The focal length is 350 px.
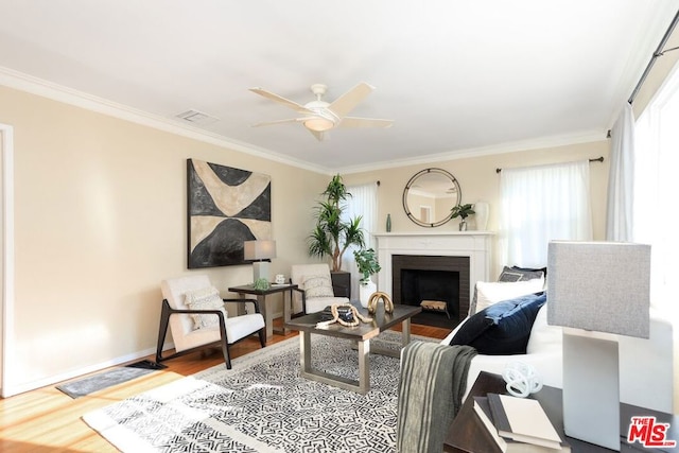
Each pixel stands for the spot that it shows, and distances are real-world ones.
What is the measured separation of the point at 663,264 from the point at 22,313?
4952 mm

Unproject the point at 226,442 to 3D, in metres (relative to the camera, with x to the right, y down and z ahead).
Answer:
(-0.68, 1.31, 2.09)

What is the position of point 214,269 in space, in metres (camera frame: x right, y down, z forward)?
(-1.59, 0.56, 4.43)

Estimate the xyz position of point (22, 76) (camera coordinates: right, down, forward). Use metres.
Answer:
(-2.57, -1.21, 2.81)

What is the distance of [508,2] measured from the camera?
6.42ft

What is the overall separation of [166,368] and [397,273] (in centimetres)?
349

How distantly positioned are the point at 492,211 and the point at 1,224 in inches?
211

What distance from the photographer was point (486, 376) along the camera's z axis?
57.2 inches

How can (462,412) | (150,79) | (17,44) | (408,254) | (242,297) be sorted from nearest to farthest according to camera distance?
(462,412)
(17,44)
(150,79)
(242,297)
(408,254)

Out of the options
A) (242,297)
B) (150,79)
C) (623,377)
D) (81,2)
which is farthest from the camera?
(242,297)

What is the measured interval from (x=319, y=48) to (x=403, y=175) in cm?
356

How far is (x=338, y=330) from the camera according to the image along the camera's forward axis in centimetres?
285

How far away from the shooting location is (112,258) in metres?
3.44

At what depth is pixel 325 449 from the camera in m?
2.04

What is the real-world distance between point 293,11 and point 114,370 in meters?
3.44

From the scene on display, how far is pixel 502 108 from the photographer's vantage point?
3.55 metres

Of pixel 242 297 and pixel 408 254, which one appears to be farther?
pixel 408 254

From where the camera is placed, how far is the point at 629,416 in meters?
1.15

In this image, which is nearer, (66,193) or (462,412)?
(462,412)

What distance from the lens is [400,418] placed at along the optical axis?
5.65ft

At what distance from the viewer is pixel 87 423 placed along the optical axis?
7.63 feet

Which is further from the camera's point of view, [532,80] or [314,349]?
[314,349]

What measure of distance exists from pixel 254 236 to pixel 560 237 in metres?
4.05
